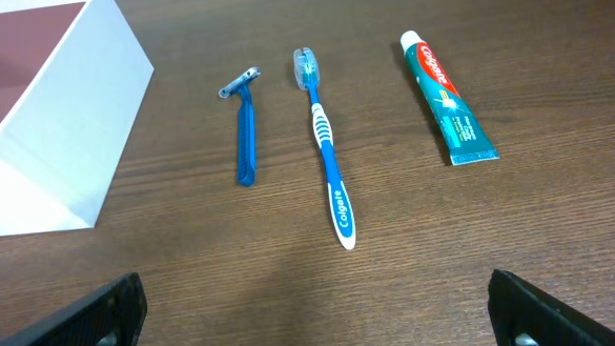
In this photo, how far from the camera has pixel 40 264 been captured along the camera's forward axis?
24.4 centimetres

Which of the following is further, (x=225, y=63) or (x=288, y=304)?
(x=225, y=63)

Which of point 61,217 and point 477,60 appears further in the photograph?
point 477,60

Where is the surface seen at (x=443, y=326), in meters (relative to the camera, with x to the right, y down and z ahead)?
(0.074, 0.084, 0.187)

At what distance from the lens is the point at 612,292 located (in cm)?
18.6

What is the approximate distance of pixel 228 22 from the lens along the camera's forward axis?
0.406m

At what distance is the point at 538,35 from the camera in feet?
1.045

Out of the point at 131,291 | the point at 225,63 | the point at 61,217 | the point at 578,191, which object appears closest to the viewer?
the point at 131,291

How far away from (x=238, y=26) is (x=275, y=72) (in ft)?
0.351

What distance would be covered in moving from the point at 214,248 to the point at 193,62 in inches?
8.82

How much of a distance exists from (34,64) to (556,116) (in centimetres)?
49.7

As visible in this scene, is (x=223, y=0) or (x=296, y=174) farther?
(x=223, y=0)

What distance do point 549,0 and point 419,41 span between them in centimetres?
16.8

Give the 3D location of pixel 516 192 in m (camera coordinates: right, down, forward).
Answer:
(0.140, 0.013, 0.227)

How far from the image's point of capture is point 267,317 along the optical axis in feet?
0.665

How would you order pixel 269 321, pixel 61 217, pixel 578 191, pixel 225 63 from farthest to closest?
pixel 225 63
pixel 61 217
pixel 578 191
pixel 269 321

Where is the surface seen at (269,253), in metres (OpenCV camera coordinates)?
(-0.025, 0.053, 0.226)

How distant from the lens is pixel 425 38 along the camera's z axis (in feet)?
1.107

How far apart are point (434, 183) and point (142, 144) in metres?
0.246

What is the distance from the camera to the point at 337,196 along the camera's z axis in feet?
0.771

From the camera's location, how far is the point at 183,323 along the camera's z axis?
0.679ft

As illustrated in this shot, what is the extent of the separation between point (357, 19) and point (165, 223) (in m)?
0.289

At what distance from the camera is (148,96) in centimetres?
34.1
